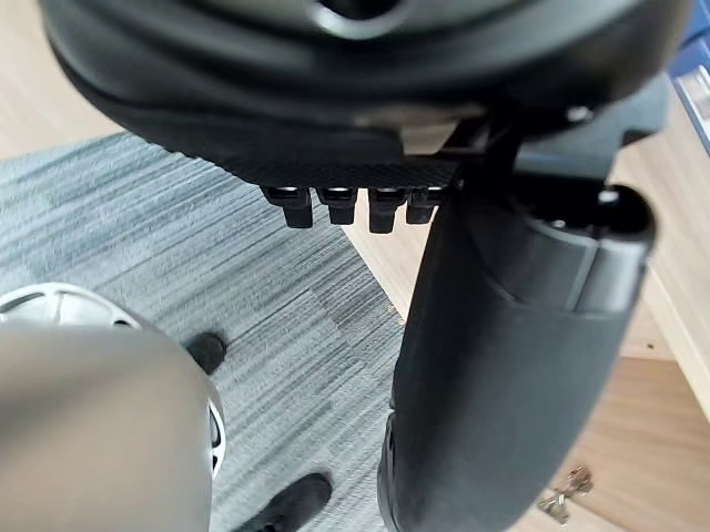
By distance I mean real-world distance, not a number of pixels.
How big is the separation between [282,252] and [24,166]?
0.405 meters

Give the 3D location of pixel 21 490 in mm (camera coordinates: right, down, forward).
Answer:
(-118, 71, 107)

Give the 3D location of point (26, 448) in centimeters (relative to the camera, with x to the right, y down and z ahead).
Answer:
(-12.4, 6.0, 11.6)

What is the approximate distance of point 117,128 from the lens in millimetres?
489

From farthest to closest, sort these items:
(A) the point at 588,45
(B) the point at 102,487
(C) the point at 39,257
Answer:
(C) the point at 39,257 > (B) the point at 102,487 > (A) the point at 588,45

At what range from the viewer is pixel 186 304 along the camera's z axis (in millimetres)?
556

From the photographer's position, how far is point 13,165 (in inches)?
19.48

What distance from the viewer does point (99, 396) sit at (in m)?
0.148

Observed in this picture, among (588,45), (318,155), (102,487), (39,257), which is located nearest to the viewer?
(588,45)

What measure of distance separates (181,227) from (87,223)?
13.3cm

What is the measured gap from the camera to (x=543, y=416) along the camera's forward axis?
0.051 meters

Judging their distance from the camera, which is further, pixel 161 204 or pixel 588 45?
pixel 161 204

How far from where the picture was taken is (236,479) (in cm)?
55.8

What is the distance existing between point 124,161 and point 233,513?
612mm

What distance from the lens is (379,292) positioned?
2.203 ft

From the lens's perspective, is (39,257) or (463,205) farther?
(39,257)

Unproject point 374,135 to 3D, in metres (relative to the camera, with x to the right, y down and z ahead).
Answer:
(0.001, -0.023, 0.051)

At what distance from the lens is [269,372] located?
23.20 inches

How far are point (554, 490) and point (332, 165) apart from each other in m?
0.711

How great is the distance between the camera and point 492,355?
48 millimetres

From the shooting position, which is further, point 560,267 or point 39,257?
point 39,257

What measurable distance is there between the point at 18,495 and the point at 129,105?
139 millimetres
